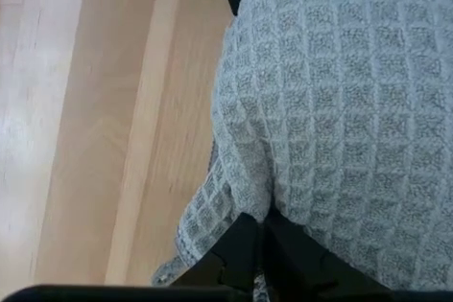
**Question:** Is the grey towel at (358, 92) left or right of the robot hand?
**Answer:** Right

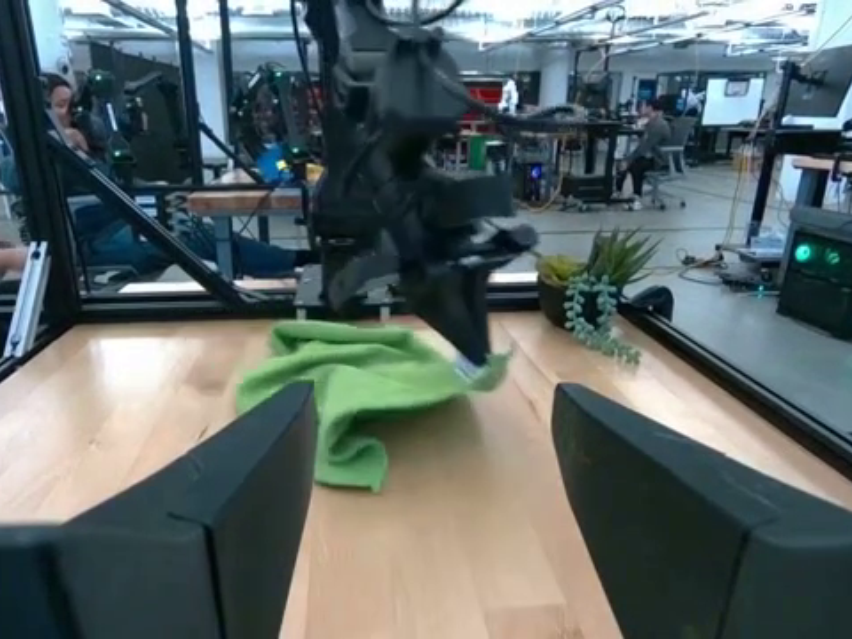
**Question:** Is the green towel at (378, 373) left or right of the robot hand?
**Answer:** Left

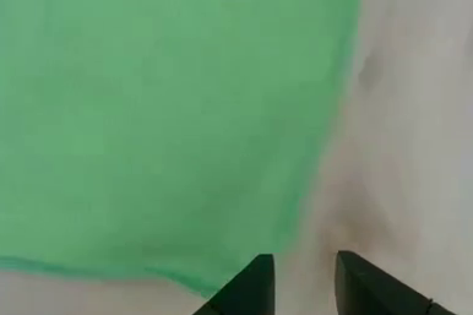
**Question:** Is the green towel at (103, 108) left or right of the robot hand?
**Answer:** Left

